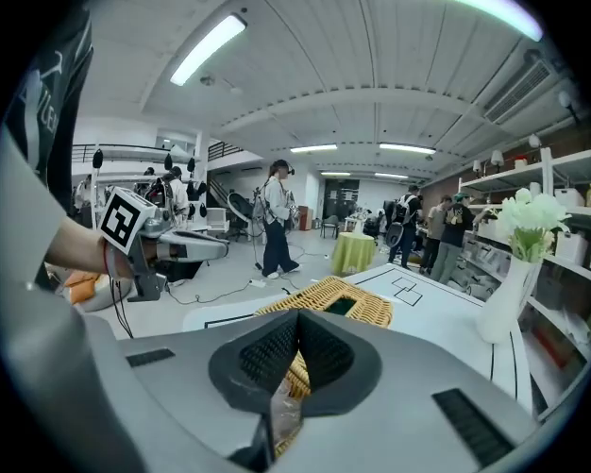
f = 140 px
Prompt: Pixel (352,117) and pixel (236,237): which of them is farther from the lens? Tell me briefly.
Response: That's pixel (236,237).

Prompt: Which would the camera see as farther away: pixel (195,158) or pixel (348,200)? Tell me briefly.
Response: Pixel (348,200), by depth.

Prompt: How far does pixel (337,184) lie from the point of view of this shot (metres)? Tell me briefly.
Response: Its depth is about 5.67 m.

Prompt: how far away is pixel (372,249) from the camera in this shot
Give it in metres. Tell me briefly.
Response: Pixel (372,249) sits about 1.92 m away.

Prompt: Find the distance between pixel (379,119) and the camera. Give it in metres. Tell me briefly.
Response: The camera is 2.15 m from pixel (379,119).

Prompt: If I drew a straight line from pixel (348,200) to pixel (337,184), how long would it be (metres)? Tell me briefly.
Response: It's about 0.83 m.

